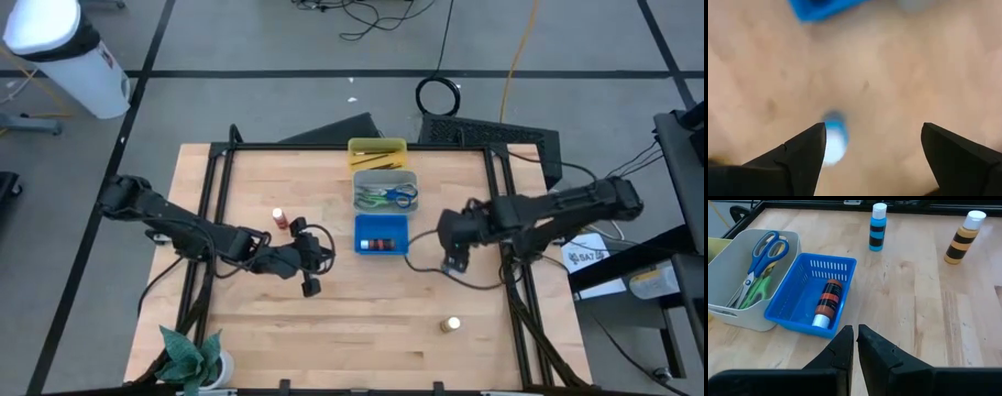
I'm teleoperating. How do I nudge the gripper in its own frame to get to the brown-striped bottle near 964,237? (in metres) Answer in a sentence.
To land the fingertips on the brown-striped bottle near 964,237, translate the gripper 0.224 metres right, 0.053 metres up and 0.248 metres forward.
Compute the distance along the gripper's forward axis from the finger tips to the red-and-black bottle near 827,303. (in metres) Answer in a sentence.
Along the tool axis, the red-and-black bottle near 827,303 sits beyond the tool tip by 0.179 metres.
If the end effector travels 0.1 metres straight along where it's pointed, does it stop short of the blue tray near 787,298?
Yes.
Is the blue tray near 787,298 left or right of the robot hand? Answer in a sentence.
From the hand's current position, the blue tray near 787,298 is to the left.
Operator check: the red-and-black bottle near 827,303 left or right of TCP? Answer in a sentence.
In the photo, the red-and-black bottle near 827,303 is found to the left of the gripper.
